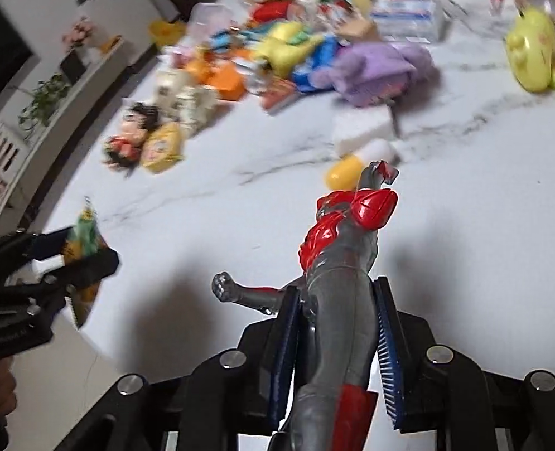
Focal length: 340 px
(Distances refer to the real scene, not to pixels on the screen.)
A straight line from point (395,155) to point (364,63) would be 8 centimetres long.
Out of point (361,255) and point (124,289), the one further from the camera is point (124,289).
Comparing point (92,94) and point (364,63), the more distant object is point (92,94).
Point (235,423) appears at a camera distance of 7 centimetres.
